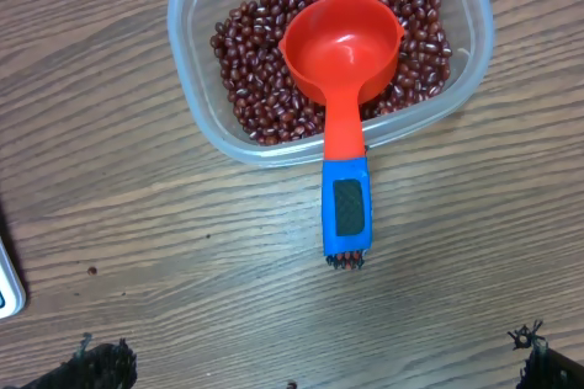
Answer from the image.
**What planar nudge makes the fingers point straight at the red scoop seen at [338, 56] in cm? No need to be exact. Don't use digits. If it isn't there, say "n/a".**
right by zero centimetres and up by six centimetres

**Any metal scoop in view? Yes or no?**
no

